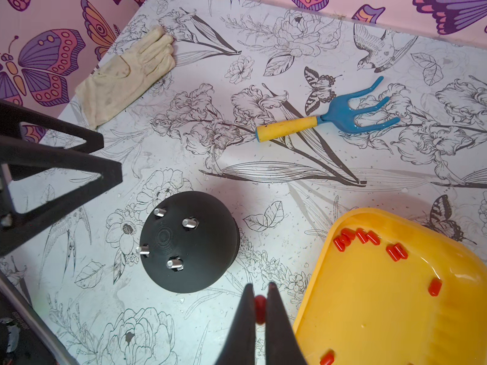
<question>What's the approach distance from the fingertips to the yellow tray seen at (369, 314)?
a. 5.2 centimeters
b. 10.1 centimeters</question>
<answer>b</answer>
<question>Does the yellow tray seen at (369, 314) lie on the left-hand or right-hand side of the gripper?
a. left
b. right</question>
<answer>b</answer>
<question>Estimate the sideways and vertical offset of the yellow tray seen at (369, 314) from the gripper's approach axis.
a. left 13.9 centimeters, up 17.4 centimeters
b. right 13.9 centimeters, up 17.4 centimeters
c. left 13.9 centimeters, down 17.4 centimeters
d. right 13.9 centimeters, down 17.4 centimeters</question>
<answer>d</answer>
